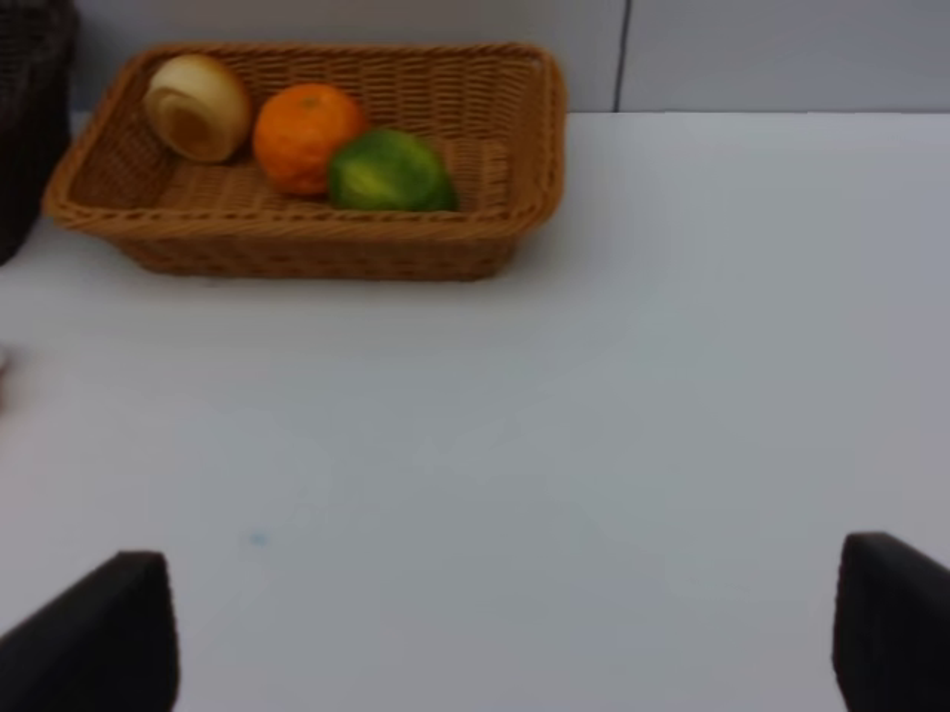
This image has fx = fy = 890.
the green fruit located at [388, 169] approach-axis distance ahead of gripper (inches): 16
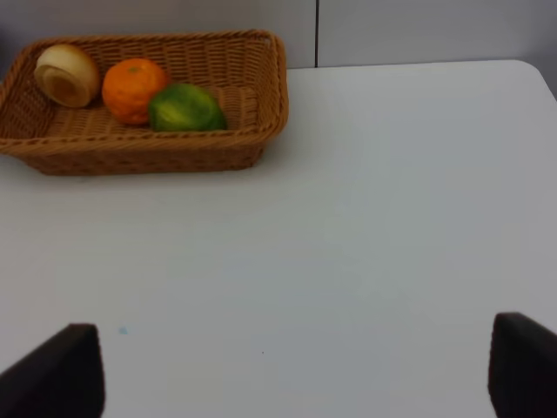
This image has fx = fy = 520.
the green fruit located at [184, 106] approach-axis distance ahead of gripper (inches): 16
